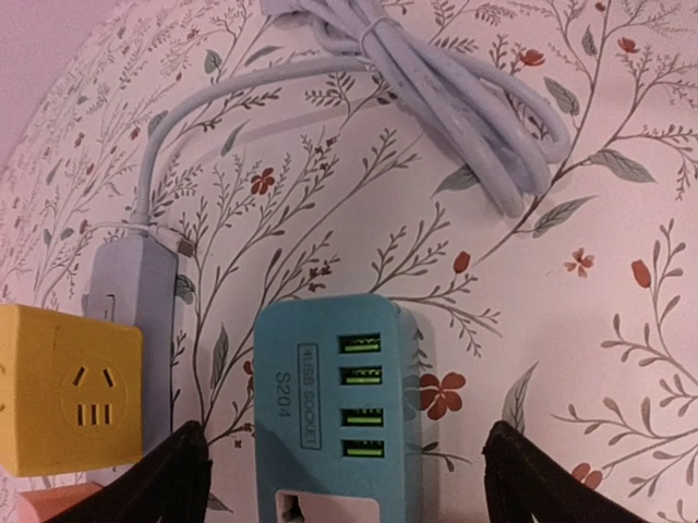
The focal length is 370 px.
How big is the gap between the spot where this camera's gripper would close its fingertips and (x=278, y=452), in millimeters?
26

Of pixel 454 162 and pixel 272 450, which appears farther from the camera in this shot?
pixel 454 162

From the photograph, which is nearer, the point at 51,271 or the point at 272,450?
the point at 272,450

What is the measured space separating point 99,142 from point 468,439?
322 mm

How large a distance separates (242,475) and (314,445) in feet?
0.205

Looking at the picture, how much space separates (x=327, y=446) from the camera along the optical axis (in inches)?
3.94

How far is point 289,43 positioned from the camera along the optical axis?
0.656 feet

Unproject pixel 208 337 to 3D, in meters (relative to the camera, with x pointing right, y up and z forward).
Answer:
(-0.063, -0.037, 0.161)

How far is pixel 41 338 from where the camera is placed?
0.094 meters

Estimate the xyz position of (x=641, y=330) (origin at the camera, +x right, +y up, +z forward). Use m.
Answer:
(0.105, -0.027, 0.102)

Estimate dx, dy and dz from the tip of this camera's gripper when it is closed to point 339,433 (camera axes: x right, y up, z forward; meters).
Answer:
(-0.002, 0.001, 0.007)

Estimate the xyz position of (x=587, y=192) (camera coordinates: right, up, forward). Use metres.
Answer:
(0.093, 0.025, 0.121)

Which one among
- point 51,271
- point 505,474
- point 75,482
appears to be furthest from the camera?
point 51,271

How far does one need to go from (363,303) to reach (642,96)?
0.156m

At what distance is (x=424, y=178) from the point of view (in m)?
0.146

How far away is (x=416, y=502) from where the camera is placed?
102mm

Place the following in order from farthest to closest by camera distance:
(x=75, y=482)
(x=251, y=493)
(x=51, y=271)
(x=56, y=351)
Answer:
(x=51, y=271), (x=75, y=482), (x=251, y=493), (x=56, y=351)

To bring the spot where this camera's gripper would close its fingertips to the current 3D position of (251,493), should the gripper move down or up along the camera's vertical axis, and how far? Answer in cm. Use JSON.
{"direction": "down", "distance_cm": 4.8}

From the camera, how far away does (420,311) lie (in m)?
0.132

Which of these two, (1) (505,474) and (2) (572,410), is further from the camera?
(2) (572,410)

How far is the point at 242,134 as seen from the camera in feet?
0.619

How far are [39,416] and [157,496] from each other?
0.065 meters

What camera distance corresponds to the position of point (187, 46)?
0.802 ft

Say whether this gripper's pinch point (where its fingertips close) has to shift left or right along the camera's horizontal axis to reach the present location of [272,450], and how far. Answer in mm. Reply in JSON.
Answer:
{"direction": "left", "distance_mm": 23}

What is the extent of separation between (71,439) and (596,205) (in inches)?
8.27

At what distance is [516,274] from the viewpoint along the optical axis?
124 millimetres

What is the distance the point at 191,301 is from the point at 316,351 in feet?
0.294
